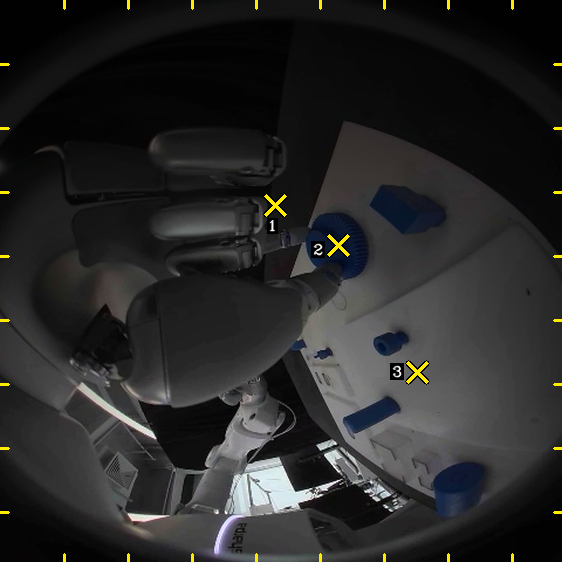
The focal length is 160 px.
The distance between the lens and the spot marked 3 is 0.07 metres.
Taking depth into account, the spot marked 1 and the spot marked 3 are 0.27 metres apart.
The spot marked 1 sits 0.26 metres from the camera.
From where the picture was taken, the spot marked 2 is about 0.11 metres away.
